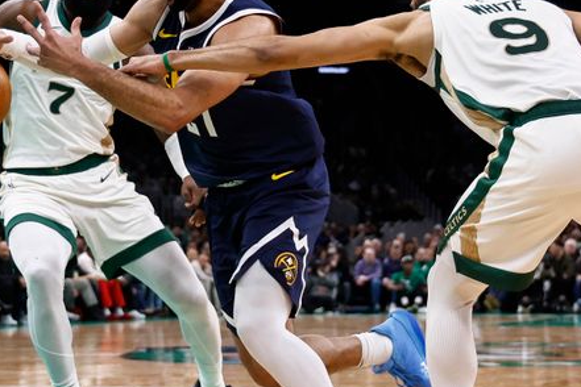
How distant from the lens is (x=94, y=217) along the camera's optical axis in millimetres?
5762

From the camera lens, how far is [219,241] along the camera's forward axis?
508cm

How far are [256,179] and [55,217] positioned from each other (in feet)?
3.57

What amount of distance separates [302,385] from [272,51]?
122cm

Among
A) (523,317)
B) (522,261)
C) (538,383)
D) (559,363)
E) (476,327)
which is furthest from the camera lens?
(523,317)

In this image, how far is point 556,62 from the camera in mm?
4097

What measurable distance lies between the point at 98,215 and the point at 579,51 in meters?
2.38

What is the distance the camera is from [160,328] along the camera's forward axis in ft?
55.4

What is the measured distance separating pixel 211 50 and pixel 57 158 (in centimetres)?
193

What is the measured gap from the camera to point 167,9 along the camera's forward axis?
16.9 ft

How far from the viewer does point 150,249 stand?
5.75m

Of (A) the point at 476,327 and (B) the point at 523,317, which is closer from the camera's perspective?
(A) the point at 476,327

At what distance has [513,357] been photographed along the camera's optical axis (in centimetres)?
1144

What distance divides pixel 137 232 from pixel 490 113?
210 centimetres

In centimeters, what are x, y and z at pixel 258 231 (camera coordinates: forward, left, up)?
(484, 11, -13)

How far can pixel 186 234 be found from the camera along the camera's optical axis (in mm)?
25209

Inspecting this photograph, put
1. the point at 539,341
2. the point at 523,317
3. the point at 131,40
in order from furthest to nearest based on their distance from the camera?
the point at 523,317 > the point at 539,341 > the point at 131,40

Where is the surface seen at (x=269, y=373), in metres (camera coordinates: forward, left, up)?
(4.90, 0.08, -0.64)

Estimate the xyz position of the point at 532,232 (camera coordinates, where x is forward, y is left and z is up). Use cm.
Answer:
(407, -71, -11)

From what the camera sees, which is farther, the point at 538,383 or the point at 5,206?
the point at 538,383

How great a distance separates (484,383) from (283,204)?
4.41m

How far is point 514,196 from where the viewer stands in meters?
4.02

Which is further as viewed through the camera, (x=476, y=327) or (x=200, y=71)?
(x=476, y=327)
